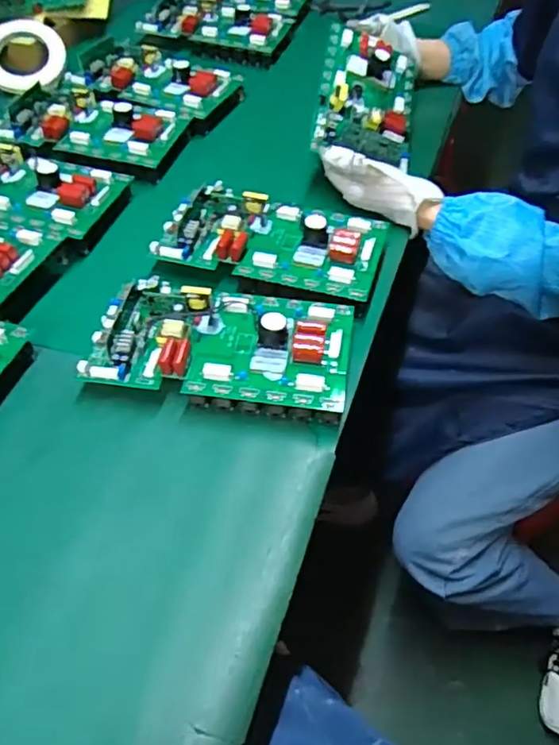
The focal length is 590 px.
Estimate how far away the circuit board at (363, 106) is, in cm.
72.1
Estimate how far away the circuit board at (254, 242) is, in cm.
61.2
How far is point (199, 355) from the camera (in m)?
0.499
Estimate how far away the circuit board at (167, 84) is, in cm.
80.9
